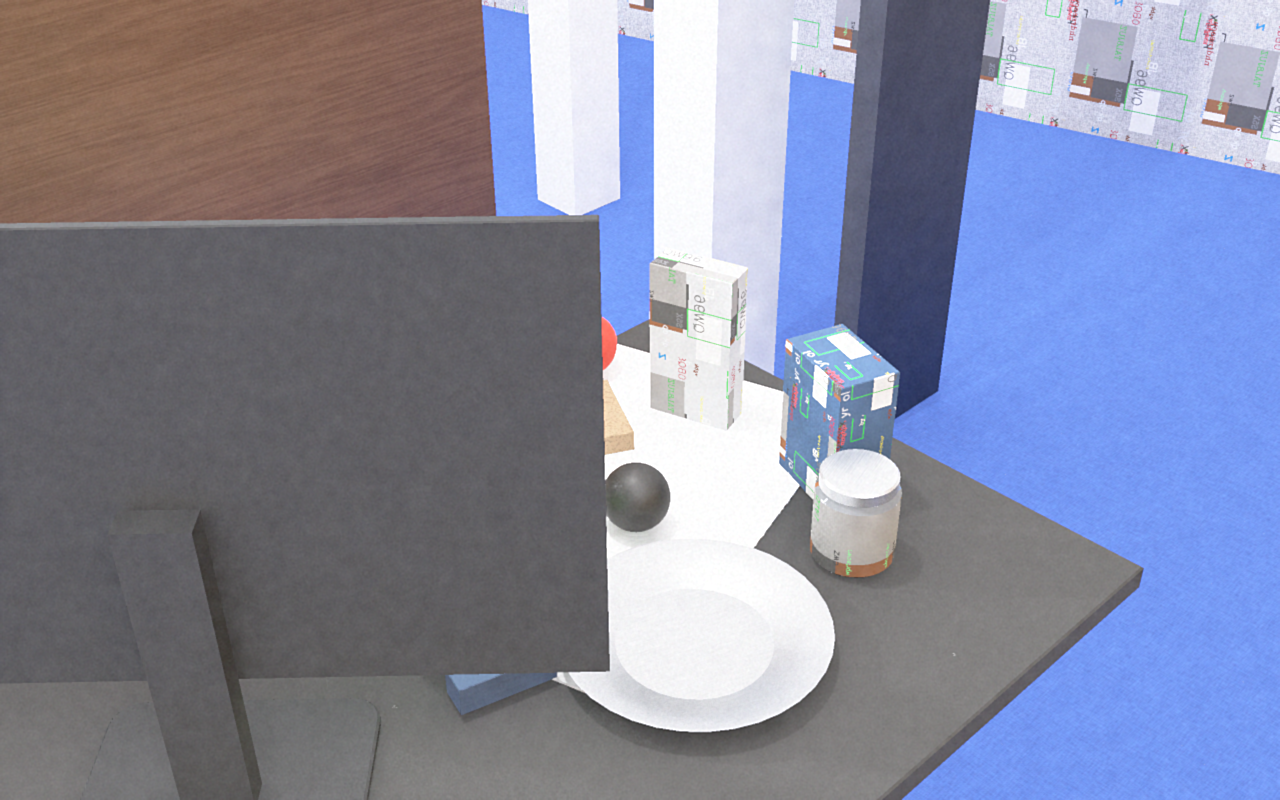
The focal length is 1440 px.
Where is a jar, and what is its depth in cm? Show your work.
Pixel: (855, 513)
Opposite edges: (847, 576), (863, 450)
Apparent size = √((863 − 847)² + (576 − 450)²) = 127 px
Real size ≈ 11.6 cm
Distance = focal length × real size ÷ apparent size = 1440 × 11.6 ÷ 127 = 131.5 cm
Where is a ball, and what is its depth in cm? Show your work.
Pixel: (637, 496)
Opposite edges: (638, 462), (638, 531)
Apparent size = 531 − 462 = 69 px
Real size ≈ 6.4 cm
Distance = focal length × real size ÷ apparent size = 1440 × 6.4 ÷ 69 = 133.6 cm
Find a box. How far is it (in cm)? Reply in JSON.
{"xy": [833, 401], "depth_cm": 132.6}
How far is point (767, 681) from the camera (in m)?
1.199
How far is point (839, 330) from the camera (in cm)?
139.1
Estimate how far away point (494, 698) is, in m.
1.189
